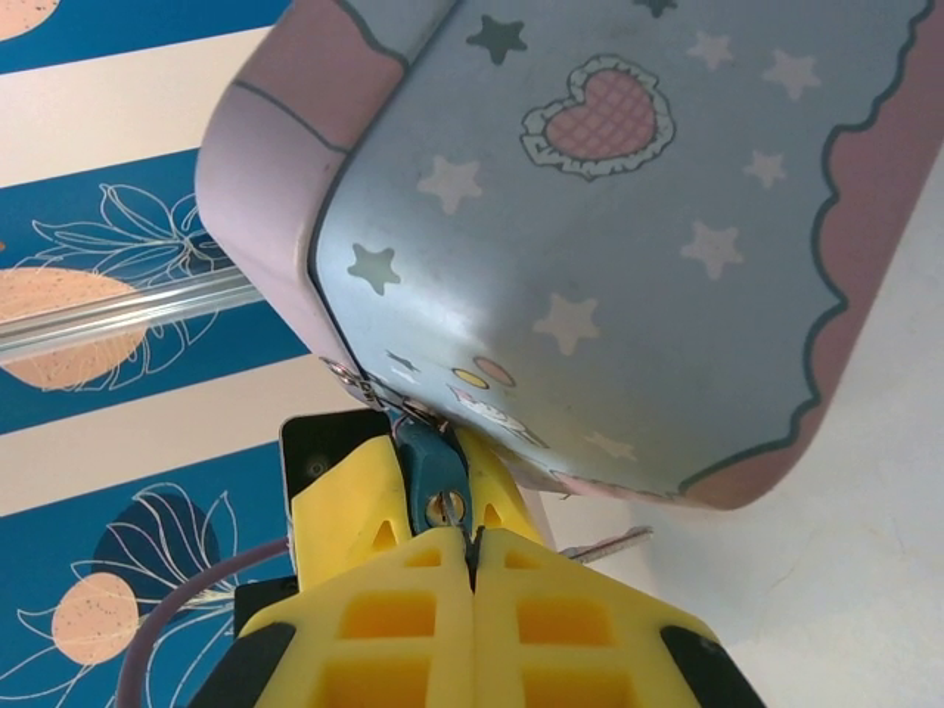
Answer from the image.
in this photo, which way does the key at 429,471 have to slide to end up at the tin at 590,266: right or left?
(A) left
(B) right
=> (B)
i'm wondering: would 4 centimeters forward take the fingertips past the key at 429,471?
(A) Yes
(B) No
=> (A)
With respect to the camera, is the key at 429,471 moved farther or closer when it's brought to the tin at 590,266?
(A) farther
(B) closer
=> (B)
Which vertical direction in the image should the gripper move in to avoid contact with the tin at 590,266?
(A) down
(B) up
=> (A)
